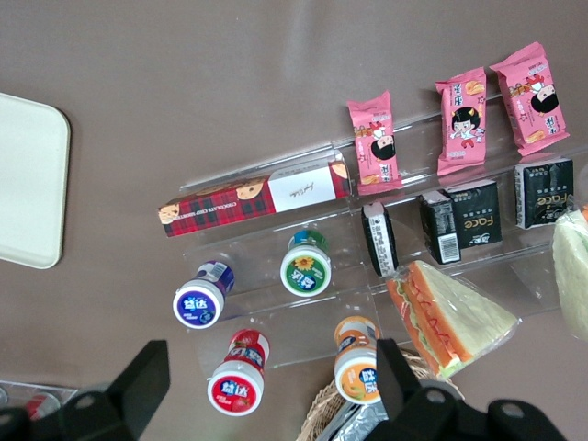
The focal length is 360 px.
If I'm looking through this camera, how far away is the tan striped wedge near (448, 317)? I'd estimate 12.6 in.
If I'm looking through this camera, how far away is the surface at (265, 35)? I'd estimate 19.0 in.
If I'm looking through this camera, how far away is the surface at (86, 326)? I'd estimate 24.3 in.
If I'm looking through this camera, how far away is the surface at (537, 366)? I'd estimate 22.7 in.
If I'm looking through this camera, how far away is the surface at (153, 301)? I'd estimate 23.5 in.
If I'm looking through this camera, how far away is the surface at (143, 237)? I'd estimate 22.4 in.
